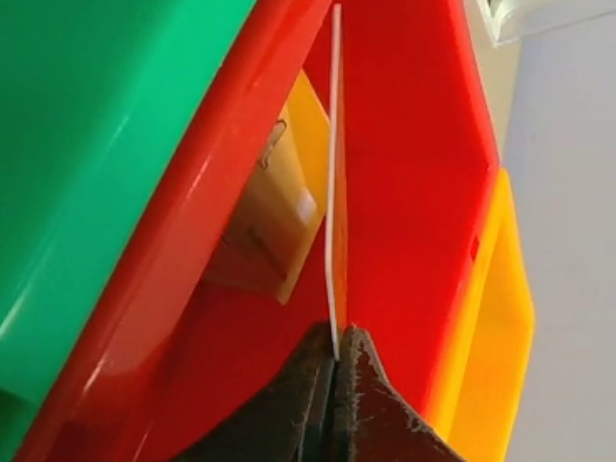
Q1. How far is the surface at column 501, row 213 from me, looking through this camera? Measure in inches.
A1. 8.1in

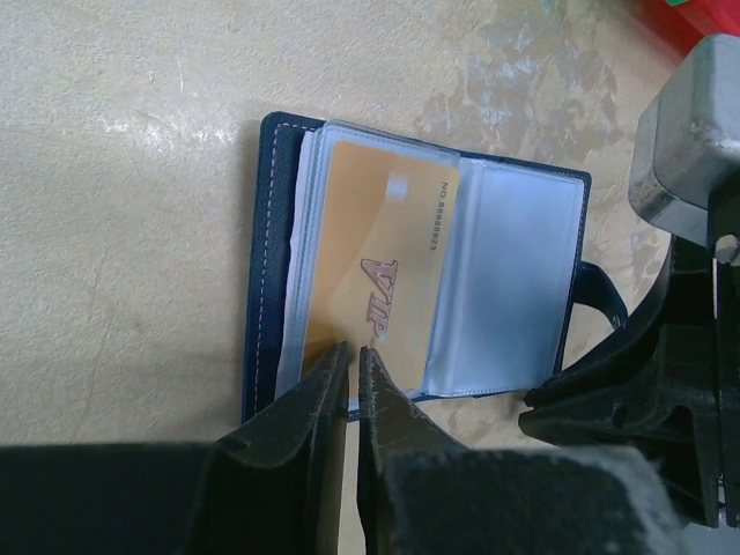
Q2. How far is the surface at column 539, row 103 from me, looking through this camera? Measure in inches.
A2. 7.8in

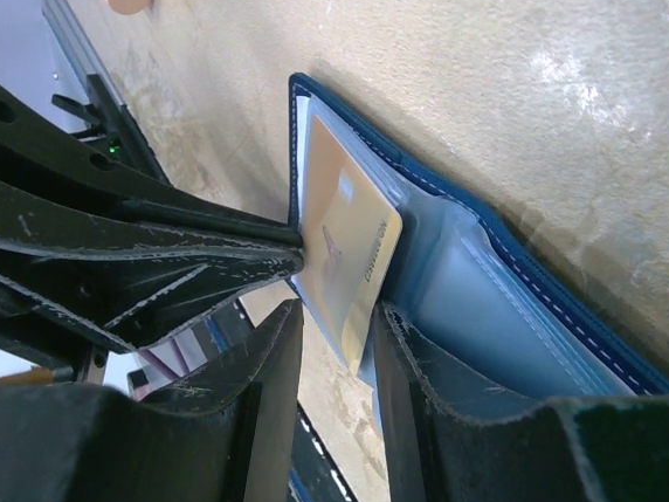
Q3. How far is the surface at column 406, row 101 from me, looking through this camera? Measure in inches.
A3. 5.1in

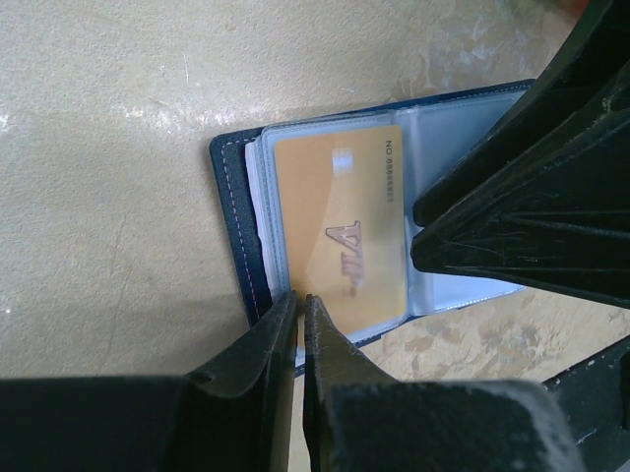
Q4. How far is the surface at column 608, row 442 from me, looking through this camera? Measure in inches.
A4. 12.6in

